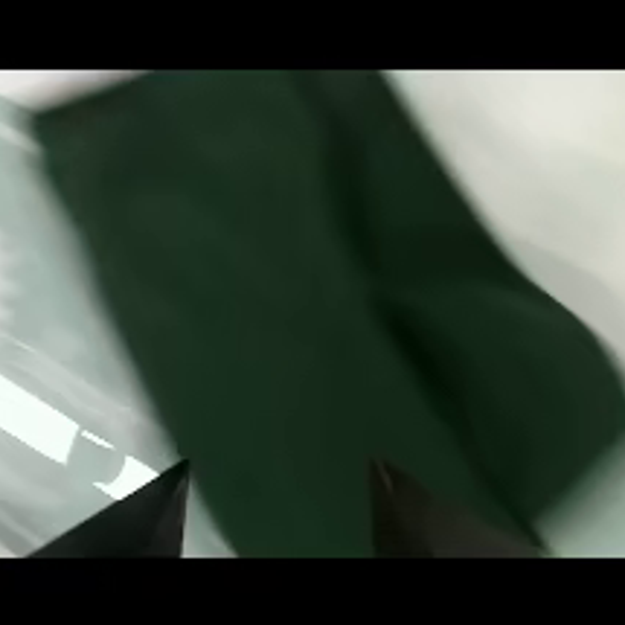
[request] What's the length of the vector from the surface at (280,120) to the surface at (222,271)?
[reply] 7.9 cm
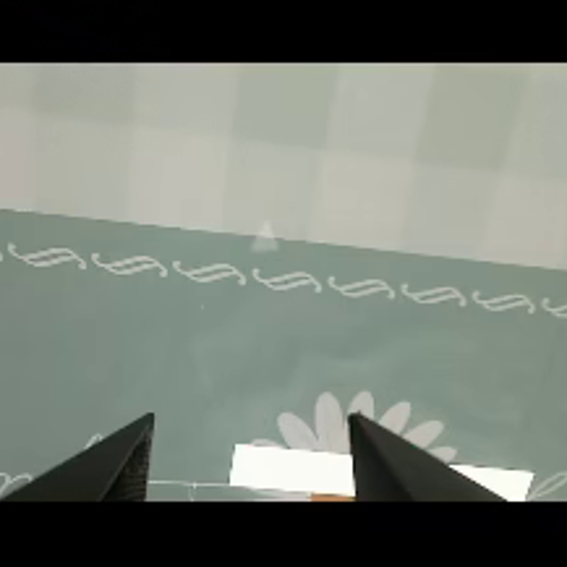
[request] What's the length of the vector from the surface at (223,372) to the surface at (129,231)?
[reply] 8.1 cm
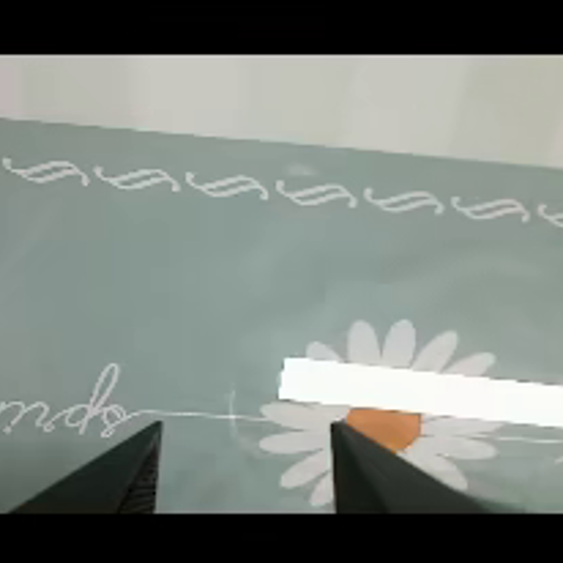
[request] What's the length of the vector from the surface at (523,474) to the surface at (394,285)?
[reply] 14.3 cm
